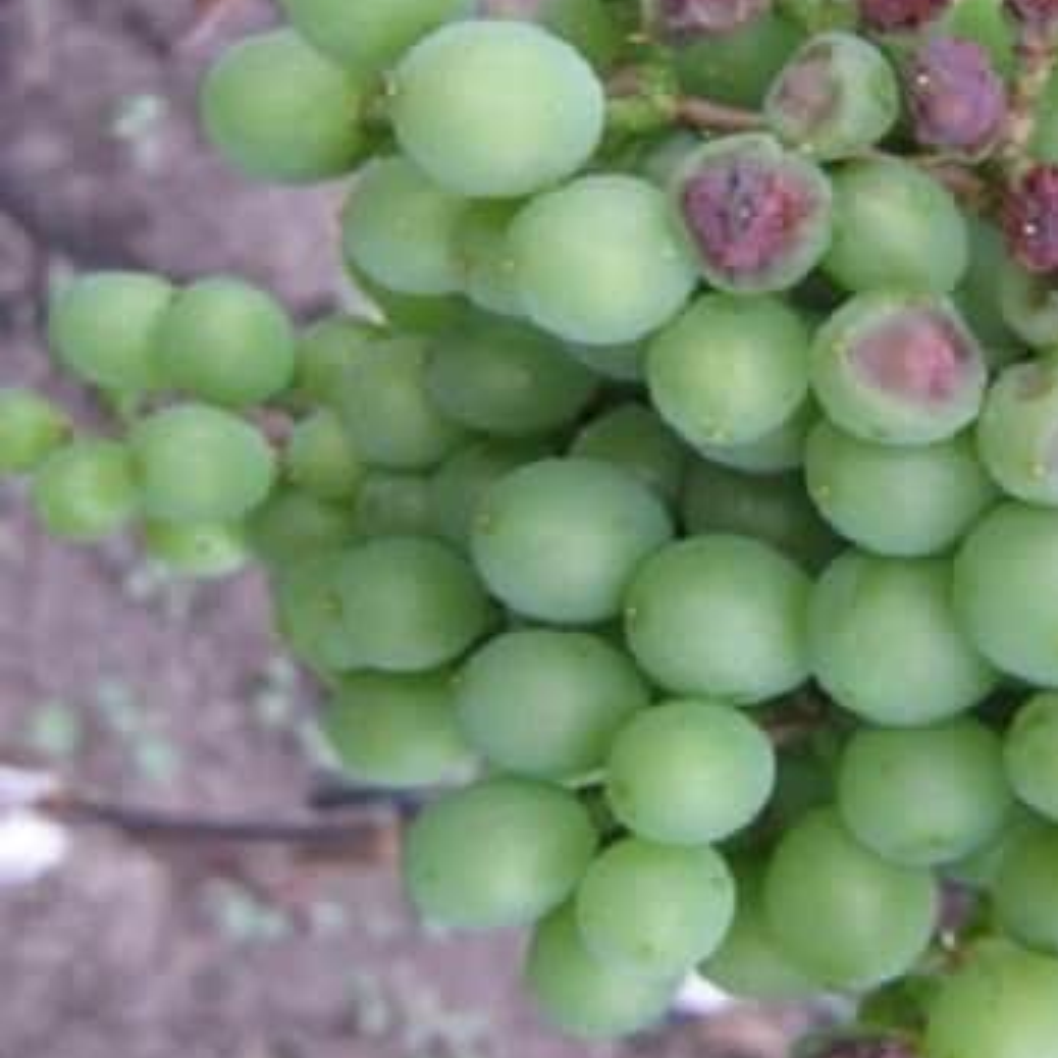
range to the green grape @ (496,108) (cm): 34.8
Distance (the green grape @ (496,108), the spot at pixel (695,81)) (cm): 2.2
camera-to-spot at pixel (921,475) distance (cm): 35.1
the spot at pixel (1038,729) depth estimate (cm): 35.5
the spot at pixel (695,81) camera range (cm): 36.4
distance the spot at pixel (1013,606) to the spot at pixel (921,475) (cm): 1.3
